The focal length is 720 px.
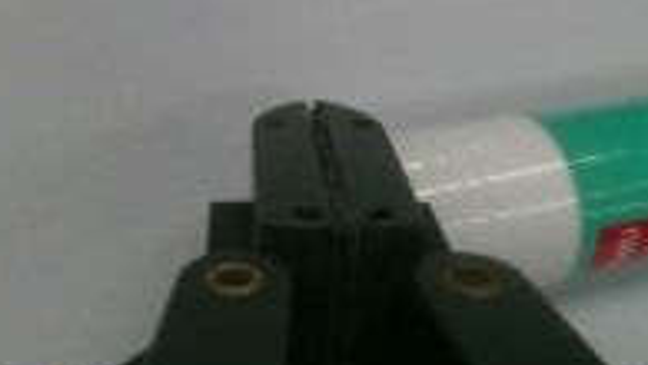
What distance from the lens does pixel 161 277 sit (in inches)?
4.47

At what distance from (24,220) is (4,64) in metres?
0.029

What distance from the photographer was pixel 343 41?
0.135m

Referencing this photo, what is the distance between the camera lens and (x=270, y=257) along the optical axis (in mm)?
77

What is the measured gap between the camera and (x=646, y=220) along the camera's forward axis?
0.119 m

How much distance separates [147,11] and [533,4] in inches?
2.99

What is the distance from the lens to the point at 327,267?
0.078 metres

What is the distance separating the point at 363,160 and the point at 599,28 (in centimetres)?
8.3

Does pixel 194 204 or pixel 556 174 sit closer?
pixel 556 174

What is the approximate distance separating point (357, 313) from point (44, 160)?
0.212 ft

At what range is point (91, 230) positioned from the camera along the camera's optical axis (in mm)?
114

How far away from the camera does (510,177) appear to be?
0.317 feet

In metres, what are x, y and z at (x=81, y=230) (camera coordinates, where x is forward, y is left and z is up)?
(0.113, 0.039, -0.008)

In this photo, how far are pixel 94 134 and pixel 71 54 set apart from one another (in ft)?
0.054

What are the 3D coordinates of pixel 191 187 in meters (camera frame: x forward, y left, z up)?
(0.119, 0.022, -0.001)

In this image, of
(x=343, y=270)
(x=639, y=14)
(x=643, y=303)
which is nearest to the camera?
(x=343, y=270)

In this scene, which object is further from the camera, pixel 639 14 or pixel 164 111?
pixel 639 14

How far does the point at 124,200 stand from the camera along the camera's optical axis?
0.382 ft

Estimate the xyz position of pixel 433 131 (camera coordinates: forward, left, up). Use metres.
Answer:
(0.101, -0.015, 0.007)

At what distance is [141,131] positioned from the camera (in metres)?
0.121

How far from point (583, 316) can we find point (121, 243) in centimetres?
7.6

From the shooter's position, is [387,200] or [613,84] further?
[613,84]

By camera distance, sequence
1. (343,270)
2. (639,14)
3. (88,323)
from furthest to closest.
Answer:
(639,14) > (88,323) > (343,270)
